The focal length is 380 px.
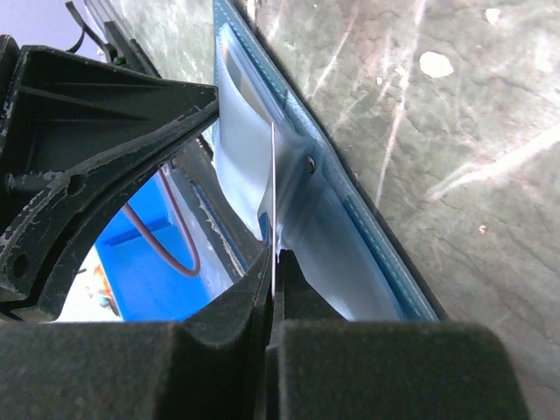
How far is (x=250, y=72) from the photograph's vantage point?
15.2 centimetres

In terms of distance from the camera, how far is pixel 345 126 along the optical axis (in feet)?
0.384

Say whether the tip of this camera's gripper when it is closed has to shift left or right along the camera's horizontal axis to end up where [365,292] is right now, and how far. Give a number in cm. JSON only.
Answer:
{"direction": "right", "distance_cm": 3.1}

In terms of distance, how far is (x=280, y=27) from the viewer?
13.0cm

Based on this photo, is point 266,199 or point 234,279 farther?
point 234,279

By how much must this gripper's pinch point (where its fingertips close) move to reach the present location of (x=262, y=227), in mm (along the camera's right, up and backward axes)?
(-8, 10, -39)

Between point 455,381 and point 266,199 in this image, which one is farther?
point 266,199

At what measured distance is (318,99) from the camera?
0.125m

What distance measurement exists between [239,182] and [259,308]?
0.111 metres

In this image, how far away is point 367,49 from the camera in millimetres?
96

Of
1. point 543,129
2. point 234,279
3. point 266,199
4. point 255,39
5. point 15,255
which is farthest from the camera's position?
point 234,279

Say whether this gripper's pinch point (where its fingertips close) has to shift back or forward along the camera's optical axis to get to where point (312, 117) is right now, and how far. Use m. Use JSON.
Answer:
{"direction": "back", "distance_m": 0.018}

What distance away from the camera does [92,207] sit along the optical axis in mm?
156

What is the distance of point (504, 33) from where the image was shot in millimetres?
65

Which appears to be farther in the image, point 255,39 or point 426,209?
point 255,39

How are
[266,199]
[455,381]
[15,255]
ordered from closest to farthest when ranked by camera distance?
[455,381], [15,255], [266,199]

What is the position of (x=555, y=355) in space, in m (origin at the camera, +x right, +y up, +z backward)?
(0.059, -0.031, -0.079)

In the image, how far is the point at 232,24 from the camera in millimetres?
154

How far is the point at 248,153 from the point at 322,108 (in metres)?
0.053

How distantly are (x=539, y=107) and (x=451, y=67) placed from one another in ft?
0.064

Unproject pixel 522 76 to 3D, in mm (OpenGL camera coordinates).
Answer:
(43, 24, -65)

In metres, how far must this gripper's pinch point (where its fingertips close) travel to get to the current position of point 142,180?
0.074

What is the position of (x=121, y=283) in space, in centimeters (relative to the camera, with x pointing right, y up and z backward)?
(-21.6, -10.1, -52.3)

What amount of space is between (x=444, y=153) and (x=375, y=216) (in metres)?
0.037

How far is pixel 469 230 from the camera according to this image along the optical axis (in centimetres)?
8.8

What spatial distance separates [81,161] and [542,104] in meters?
0.153

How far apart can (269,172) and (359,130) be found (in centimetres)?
5.6
